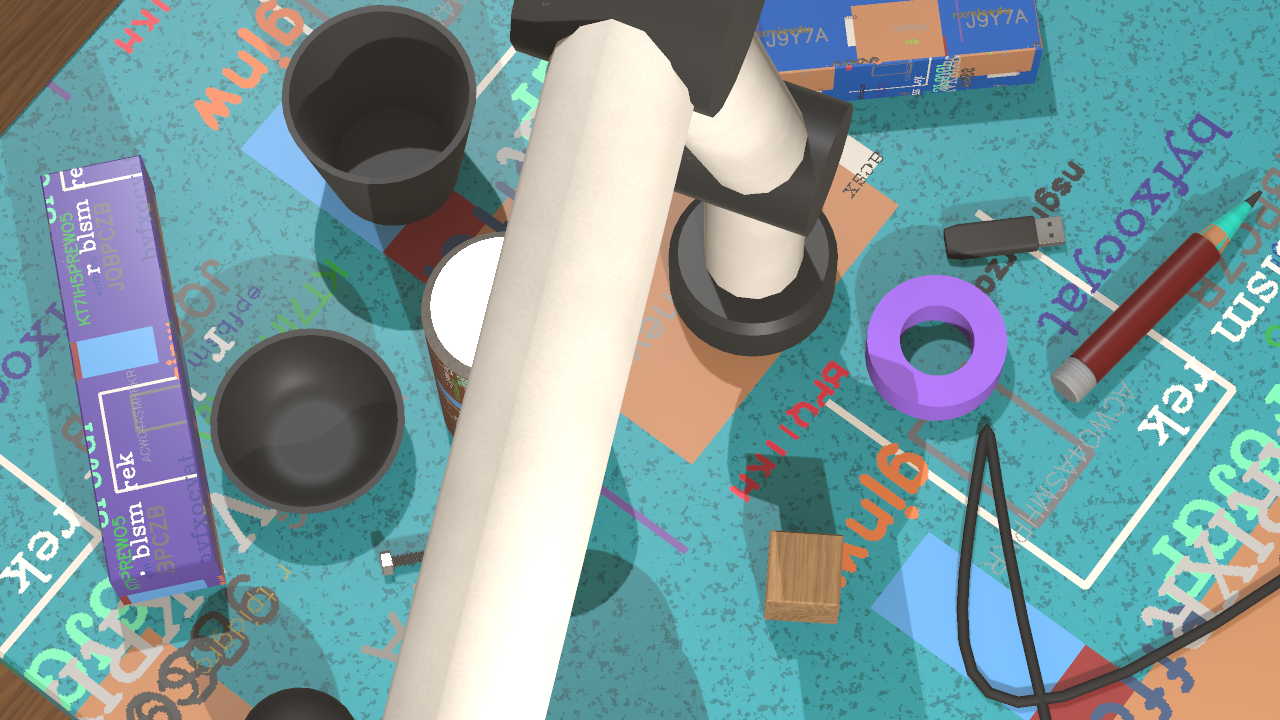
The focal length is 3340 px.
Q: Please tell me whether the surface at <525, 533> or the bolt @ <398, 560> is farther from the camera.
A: The bolt @ <398, 560>.
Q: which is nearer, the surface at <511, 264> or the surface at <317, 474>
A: The surface at <511, 264>.
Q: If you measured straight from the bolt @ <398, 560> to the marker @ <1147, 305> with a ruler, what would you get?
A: About 0.34 metres.
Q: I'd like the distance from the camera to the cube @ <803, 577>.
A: About 1.38 metres.
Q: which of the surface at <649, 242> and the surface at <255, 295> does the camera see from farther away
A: The surface at <255, 295>.
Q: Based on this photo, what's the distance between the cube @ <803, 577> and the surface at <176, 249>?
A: About 0.32 metres.
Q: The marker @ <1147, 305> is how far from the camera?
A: About 1.43 metres.
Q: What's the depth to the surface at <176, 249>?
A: About 1.47 metres.
